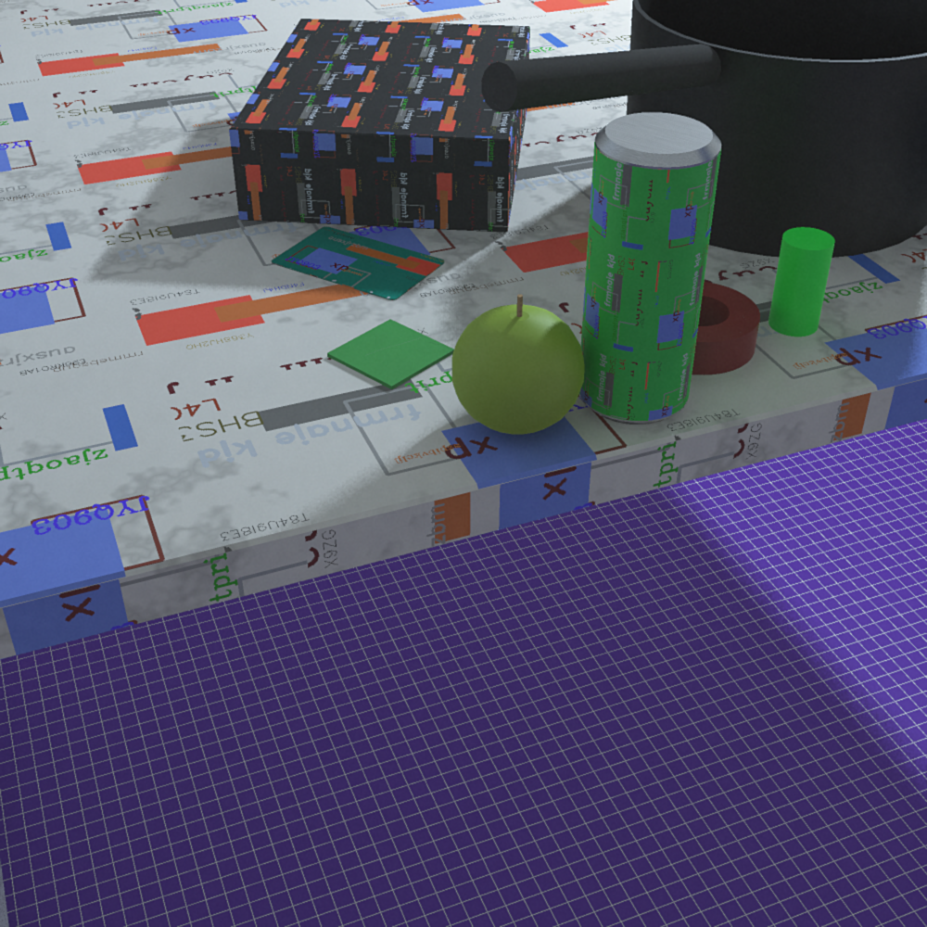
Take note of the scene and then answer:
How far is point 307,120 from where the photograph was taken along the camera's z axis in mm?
737

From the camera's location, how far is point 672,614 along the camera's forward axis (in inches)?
62.85

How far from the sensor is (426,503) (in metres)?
0.55

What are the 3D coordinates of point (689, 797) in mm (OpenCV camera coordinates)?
(245, 363, 1366)

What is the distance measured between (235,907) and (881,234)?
35.94 inches

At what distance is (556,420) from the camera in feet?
1.87

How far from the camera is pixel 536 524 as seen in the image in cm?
174.0

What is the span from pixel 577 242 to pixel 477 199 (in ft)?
0.21

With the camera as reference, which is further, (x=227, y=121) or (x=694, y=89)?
(x=227, y=121)

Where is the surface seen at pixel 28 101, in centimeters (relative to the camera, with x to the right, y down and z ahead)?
(-31.8, -26.5, 91.9)

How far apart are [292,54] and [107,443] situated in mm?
367

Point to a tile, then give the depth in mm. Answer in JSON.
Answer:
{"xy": [390, 353], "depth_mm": 636}

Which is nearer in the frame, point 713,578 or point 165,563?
point 165,563

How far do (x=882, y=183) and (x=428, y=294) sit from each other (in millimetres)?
262

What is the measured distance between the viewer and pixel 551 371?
549mm

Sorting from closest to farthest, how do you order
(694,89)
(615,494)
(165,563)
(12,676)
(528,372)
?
(165,563) < (528,372) < (615,494) < (694,89) < (12,676)

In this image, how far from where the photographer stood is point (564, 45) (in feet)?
3.35

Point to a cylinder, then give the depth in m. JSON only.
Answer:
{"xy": [801, 281], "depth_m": 0.635}

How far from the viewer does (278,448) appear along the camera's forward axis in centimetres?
57.4
